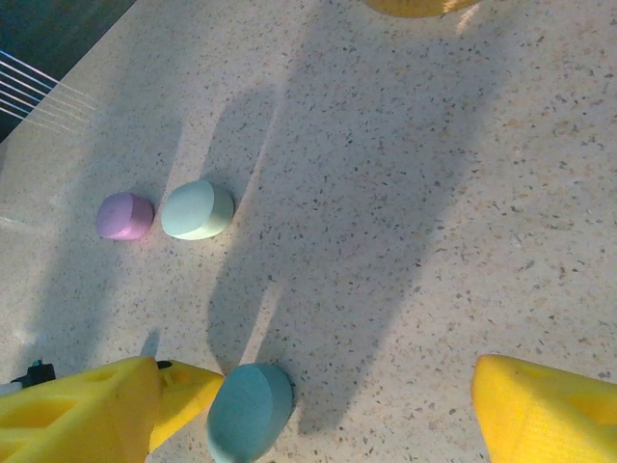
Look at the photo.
If air were blown at the purple case at pixel x=124, y=216 from the photo's middle outward, which way would the purple case at pixel x=124, y=216 be pushed, left or right? Answer: Left.
Pushing it toward the image centre, which direction does the purple case at pixel x=124, y=216 go: right or left? Answer: Right.
